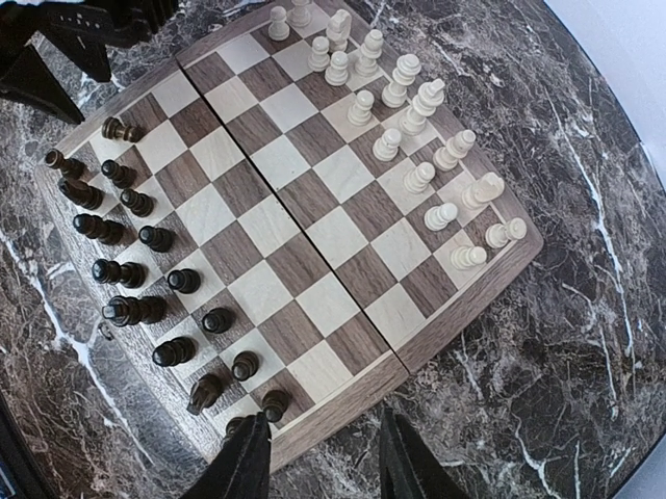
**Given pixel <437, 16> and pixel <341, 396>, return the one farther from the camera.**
pixel <437, 16>

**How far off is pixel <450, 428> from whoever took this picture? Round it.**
24 cm

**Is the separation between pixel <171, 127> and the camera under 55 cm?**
yes

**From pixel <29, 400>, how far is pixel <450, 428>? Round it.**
34 cm

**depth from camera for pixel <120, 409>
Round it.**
22 cm

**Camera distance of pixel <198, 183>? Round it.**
22 cm

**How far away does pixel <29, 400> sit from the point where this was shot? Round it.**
21 cm

